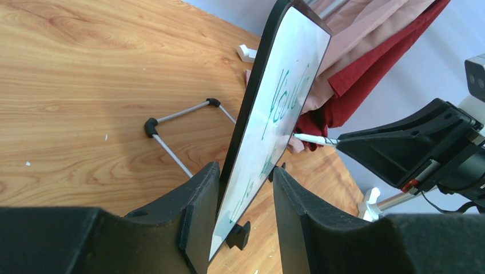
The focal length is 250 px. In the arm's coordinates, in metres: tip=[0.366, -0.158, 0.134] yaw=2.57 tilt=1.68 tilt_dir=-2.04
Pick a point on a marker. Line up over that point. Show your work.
Marker: pixel (322, 141)
Where the gripper would land: (239, 174)
Error right in the picture ≈ 0.128 m
Error up in the picture ≈ 0.128 m
Picture right, in the arm's axes = (cos(yaw), sin(yaw)) = (cos(2.57), sin(2.57)) = (-0.841, 0.541)
Picture up, in the arm's axes = (-sin(yaw), cos(yaw)) = (-0.541, -0.841)
Move = error right × picture right + error up × picture up = 0.128 × (-0.841, 0.541) + 0.128 × (-0.541, -0.841) = (-0.177, -0.038) m
Goal = tip + move = (0.366, -0.158) + (-0.177, -0.038) = (0.189, -0.196) m
Distance to move = √((-0.177)² + (-0.038)²) = 0.181 m
Already lined up (within 0.02 m)? 0.181 ≥ 0.02, so no
